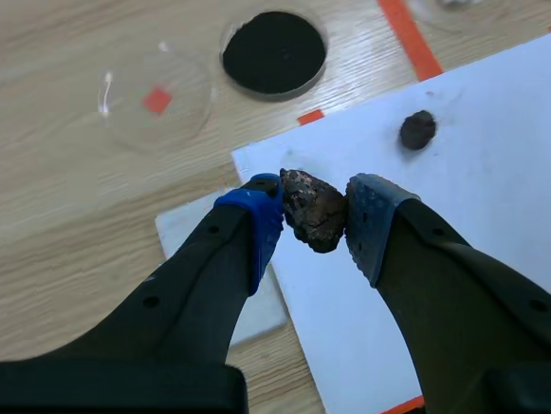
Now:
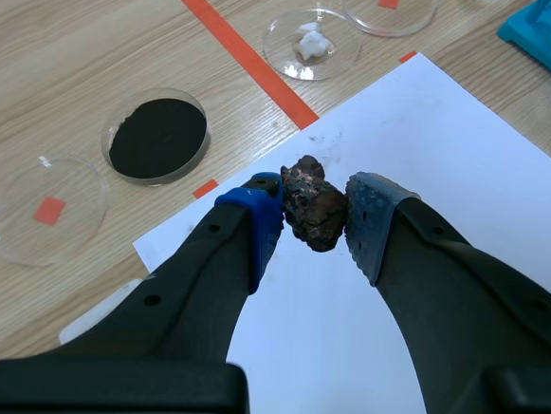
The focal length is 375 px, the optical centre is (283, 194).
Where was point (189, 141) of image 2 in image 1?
[305, 63]
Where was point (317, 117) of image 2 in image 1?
[440, 71]
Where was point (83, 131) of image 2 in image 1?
[201, 27]
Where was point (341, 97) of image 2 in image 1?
[472, 55]
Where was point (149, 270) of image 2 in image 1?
[243, 181]
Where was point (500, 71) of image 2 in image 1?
out of view
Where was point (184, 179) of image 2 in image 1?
[292, 102]
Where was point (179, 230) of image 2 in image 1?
[278, 151]
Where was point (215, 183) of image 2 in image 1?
[321, 114]
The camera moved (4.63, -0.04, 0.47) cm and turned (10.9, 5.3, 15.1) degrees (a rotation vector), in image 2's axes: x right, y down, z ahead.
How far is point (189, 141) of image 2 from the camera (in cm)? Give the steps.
In image 1: (305, 63)
Lens distortion: small
Corrected for the turn = (305, 63) rotated by (-10.9, -5.3, -15.1) degrees = (246, 141)
Disparity in x = 246 - 189 = 57 px
Pixels from centre = 246 - 283 = -37 px
Depth = (focal length * move right - pixels from centre * move ahead) / disparity = (375 * 4.63 - (-37) * 0.47) / 57 = (1736.25 - (-17.39)) / 57 = 1753.64 / 57 = 30.8 cm
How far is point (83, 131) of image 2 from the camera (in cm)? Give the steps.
In image 1: (201, 27)
Lens distortion: small
Corrected for the turn = (201, 27) rotated by (-10.9, -5.3, -15.1) degrees = (139, 133)
Disparity in x = 139 - 83 = 56 px
Pixels from centre = 139 - 283 = -144 px
Depth = (focal length * move right - pixels from centre * move ahead) / disparity = (375 * 4.63 - (-144) * 0.47) / 56 = (1736.25 - (-67.68)) / 56 = 1803.93 / 56 = 32.2 cm
